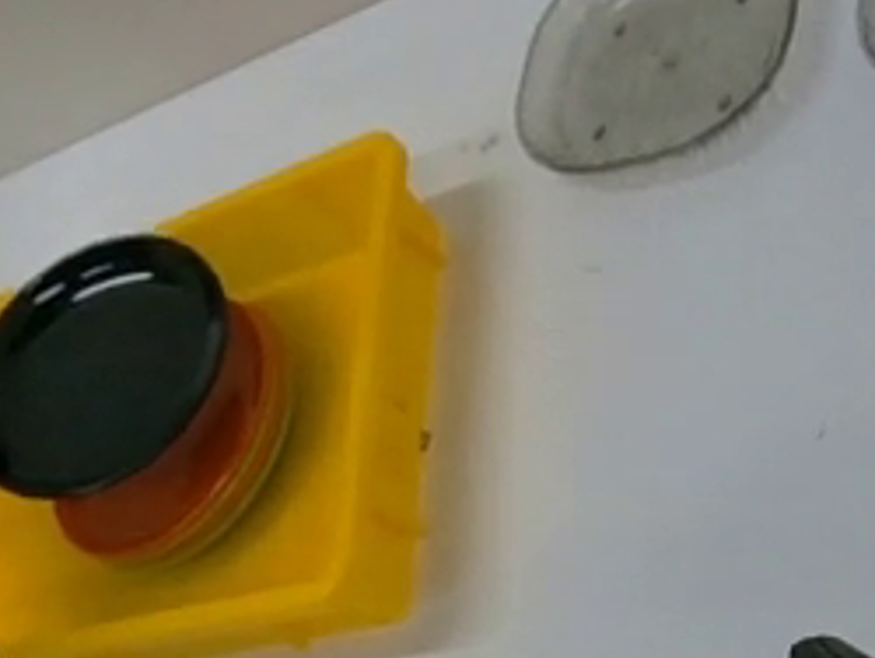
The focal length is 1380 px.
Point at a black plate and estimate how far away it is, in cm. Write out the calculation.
Pixel: (99, 365)
Edge pixels: (1, 464), (201, 263)
Size in pixels = sqrt((201 - 1)^2 + (464 - 263)^2) = 284 px
Real size ≈ 13.9 cm
Distance = focal length * real size / size in pixels = 1380 * 13.9 / 284 = 67.5 cm
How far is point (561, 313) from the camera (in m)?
0.62
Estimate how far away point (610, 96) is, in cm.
66.5
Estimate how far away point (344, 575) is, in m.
0.55
